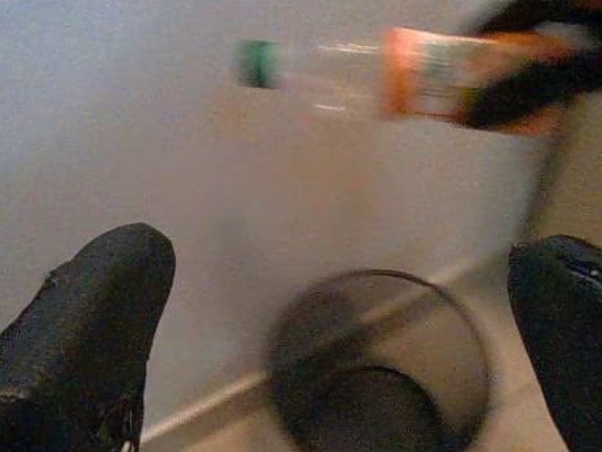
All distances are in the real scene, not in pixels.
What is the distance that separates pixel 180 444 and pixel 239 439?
91 mm

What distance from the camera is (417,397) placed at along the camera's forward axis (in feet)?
2.629

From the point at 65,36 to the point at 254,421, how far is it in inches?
25.63

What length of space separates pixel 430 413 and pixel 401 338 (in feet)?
0.375

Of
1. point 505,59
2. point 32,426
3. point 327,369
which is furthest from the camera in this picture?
point 327,369

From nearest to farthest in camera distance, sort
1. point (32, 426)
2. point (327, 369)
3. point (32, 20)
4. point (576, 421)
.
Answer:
point (32, 426) < point (576, 421) < point (32, 20) < point (327, 369)

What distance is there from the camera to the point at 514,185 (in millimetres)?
796

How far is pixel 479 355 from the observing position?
68.4 centimetres

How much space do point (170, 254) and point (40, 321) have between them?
35mm

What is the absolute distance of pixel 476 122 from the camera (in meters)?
0.273

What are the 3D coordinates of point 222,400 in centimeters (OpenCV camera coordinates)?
(-11.9, 26.5, 81.8)

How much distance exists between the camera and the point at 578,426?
3.15 inches

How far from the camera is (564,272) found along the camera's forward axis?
85 millimetres

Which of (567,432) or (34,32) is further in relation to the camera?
(34,32)

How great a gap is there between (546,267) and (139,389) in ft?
0.229

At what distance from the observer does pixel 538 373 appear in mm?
92

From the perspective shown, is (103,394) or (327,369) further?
(327,369)

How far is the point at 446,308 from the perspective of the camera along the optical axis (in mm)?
746

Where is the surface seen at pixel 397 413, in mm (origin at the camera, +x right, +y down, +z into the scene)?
(142, 277, 798)

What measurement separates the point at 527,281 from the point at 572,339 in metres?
0.016

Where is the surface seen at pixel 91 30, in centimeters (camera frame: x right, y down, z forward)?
(-13.9, -12.9, 34.9)

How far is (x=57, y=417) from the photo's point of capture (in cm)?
6.2

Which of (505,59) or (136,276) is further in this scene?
(505,59)
